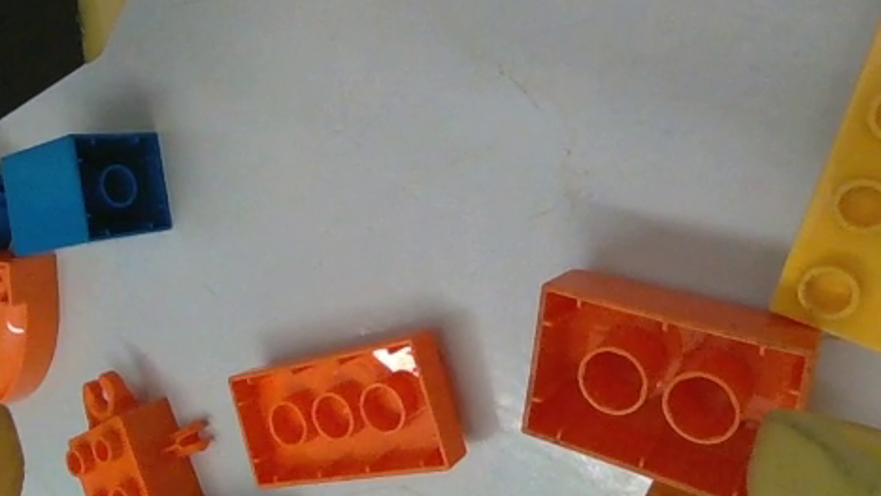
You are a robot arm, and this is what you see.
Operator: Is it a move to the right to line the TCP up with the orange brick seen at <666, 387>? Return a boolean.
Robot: true
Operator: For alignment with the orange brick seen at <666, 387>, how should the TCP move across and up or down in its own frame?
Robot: It's 52 mm to the right and 23 mm down.
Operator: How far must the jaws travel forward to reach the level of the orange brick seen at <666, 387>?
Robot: It's 35 mm.
